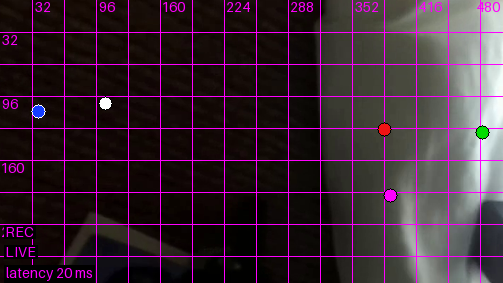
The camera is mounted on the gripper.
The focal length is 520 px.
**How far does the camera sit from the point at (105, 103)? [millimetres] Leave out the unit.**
140

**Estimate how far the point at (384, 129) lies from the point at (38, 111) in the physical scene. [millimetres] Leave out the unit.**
91

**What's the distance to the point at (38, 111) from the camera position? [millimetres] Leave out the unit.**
136

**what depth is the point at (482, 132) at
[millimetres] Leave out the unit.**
142

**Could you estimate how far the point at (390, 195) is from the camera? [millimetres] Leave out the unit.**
143

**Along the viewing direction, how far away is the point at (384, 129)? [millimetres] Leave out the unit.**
141

